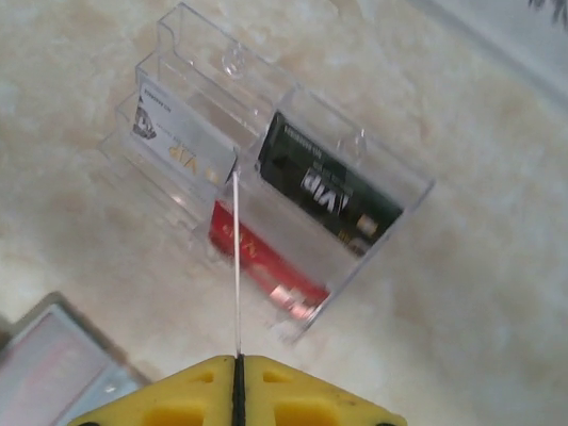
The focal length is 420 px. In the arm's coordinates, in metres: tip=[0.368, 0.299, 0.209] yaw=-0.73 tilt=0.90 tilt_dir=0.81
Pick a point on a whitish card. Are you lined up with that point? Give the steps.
Whitish card: at (179, 137)
Going straight down, the gripper lands at: (226, 406)
Gap right in the image ≈ -0.034 m
Gap up in the image ≈ 0.164 m
Image right, in the arm's axes = (cos(yaw), sin(yaw)) = (cos(-0.73), sin(-0.73)) = (0.745, -0.667)
Image up, in the arm's axes = (-sin(yaw), cos(yaw)) = (0.667, 0.745)
Move = gap right × image right + gap up × image up = -0.034 × (0.745, -0.667) + 0.164 × (0.667, 0.745) = (0.084, 0.145) m
Target = tip + move = (0.368, 0.299) + (0.084, 0.145) = (0.452, 0.444) m
Distance to move = √(0.084² + 0.145²) = 0.168 m
Lined up (within 0.02 m)? 0.168 ≥ 0.02, so no
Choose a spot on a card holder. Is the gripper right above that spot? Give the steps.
Card holder: at (323, 185)
Going straight down, the gripper lands at: (226, 406)
Gap right in the image ≈ 0.055 m
Gap up in the image ≈ 0.118 m
Image right, in the arm's axes = (cos(yaw), sin(yaw)) = (cos(-0.73), sin(-0.73)) = (0.745, -0.667)
Image up, in the arm's axes = (-sin(yaw), cos(yaw)) = (0.667, 0.745)
Move = gap right × image right + gap up × image up = 0.055 × (0.745, -0.667) + 0.118 × (0.667, 0.745) = (0.120, 0.051) m
Target = tip + move = (0.368, 0.299) + (0.120, 0.051) = (0.488, 0.350) m
Distance to move = √(0.120² + 0.051²) = 0.130 m
Lined up (within 0.02 m)? 0.130 ≥ 0.02, so no
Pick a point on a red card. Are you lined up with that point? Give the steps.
Red card: at (259, 252)
Going straight down, the gripper lands at: (226, 406)
Gap right in the image ≈ 0.020 m
Gap up in the image ≈ 0.089 m
Image right, in the arm's axes = (cos(yaw), sin(yaw)) = (cos(-0.73), sin(-0.73)) = (0.745, -0.667)
Image up, in the arm's axes = (-sin(yaw), cos(yaw)) = (0.667, 0.745)
Move = gap right × image right + gap up × image up = 0.020 × (0.745, -0.667) + 0.089 × (0.667, 0.745) = (0.074, 0.053) m
Target = tip + move = (0.368, 0.299) + (0.074, 0.053) = (0.442, 0.352) m
Distance to move = √(0.074² + 0.053²) = 0.091 m
Lined up (within 0.02 m)? 0.091 ≥ 0.02, so no
